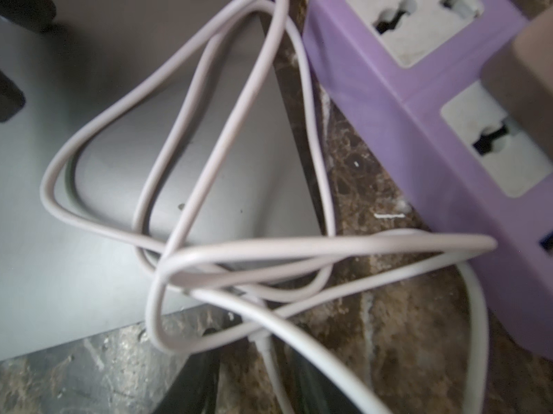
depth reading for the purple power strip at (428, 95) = 8.0 cm
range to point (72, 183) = 9.1 cm
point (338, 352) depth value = 10.0 cm
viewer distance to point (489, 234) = 7.9 cm
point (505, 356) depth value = 10.1 cm
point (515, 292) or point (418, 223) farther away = point (418, 223)
